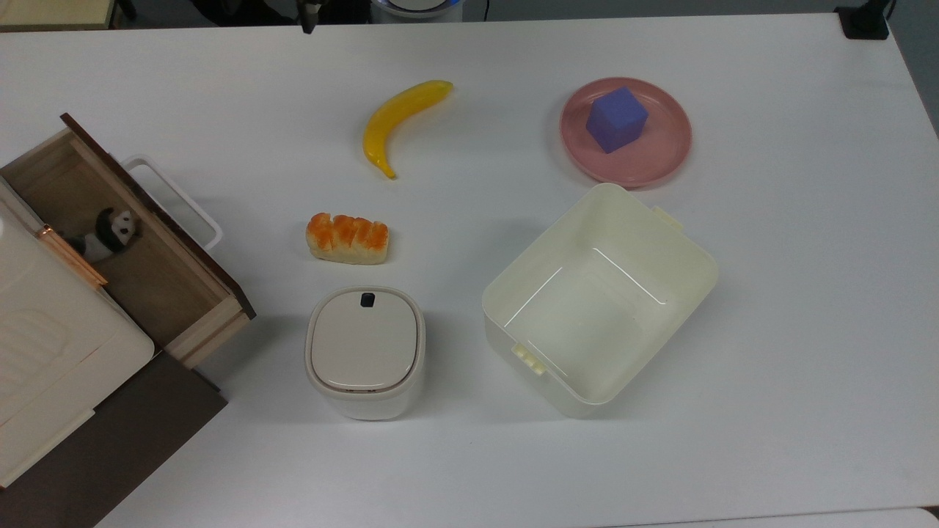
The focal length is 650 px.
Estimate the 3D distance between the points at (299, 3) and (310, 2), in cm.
1.0
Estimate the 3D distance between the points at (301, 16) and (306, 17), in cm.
0.5
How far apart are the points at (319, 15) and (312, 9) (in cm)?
1.8
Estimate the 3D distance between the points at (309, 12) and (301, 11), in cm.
0.8
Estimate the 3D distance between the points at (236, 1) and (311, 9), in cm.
9.5
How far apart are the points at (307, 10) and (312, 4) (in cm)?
0.9
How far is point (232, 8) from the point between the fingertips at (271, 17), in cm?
3.9
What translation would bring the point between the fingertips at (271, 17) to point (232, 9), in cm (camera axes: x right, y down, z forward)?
-3.8, -0.8, -0.1
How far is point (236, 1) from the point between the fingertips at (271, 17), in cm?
3.9
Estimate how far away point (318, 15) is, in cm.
62.1
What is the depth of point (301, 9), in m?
0.60
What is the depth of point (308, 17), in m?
0.61
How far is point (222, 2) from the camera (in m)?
0.63
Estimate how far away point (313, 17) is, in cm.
61.3
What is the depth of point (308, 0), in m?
0.59
